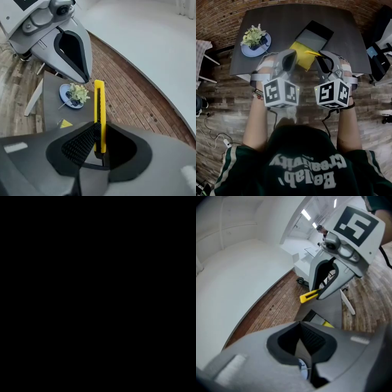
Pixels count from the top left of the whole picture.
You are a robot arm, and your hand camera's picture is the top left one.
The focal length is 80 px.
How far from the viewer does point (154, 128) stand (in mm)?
768

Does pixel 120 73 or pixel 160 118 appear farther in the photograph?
pixel 120 73

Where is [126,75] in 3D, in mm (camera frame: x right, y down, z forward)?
(412, -313, 1070)

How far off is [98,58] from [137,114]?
1226 millimetres

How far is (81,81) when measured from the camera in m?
0.134

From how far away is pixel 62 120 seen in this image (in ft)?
1.483

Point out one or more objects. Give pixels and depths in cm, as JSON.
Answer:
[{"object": "utility knife", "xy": [99, 108], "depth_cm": 12.1}]

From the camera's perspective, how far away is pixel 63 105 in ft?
1.933

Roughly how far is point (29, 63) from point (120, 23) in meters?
2.191

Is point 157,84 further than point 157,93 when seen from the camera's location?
No

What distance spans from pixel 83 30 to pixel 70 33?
0.026 meters

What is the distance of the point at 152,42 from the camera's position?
771 mm

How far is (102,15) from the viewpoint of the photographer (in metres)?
1.527

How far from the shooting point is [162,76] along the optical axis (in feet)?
2.248

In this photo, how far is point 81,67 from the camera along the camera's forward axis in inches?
5.12

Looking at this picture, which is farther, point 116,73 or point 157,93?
point 116,73

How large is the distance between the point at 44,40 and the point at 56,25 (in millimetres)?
29

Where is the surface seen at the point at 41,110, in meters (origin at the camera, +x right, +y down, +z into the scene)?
(-0.924, 0.234, 1.159)
